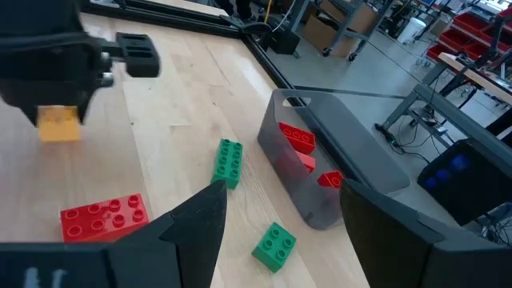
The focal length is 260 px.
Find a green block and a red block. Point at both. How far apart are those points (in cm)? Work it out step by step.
Green block: pixel (273, 250), depth ≈ 26.1 cm
Red block: pixel (98, 222), depth ≈ 21.8 cm
Difference across the image ≈ 15.6 cm
Depth difference = 26.1 − 21.8 = 4.3 cm
Distance = √(difference across the image² + depth difference²) = √(15.6² + 4.3²) = 16.2 cm
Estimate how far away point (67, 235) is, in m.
0.204
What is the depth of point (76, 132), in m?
0.270
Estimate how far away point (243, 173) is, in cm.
34.6
